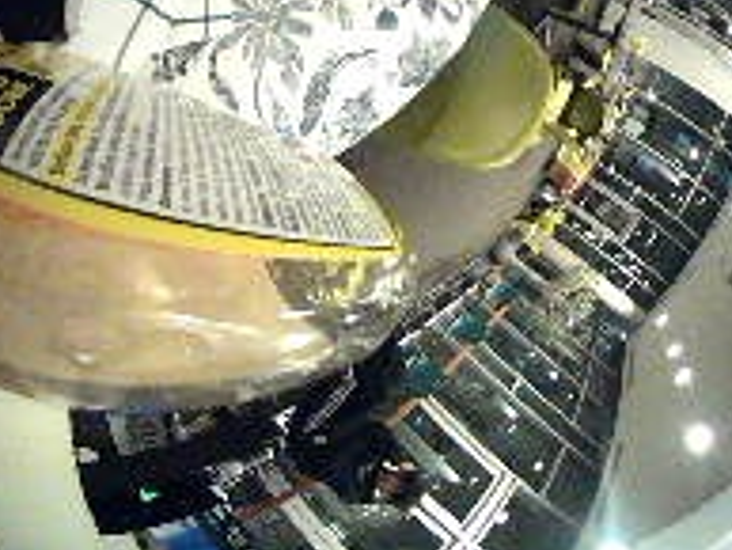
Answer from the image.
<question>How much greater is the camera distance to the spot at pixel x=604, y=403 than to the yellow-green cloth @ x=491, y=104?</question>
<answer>approximately 235 centimetres</answer>
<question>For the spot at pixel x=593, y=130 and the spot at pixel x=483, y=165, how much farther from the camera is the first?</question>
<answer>approximately 158 centimetres</answer>
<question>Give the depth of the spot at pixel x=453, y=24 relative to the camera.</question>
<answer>approximately 30 centimetres</answer>
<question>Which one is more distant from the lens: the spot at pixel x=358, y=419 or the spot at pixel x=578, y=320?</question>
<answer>the spot at pixel x=578, y=320</answer>
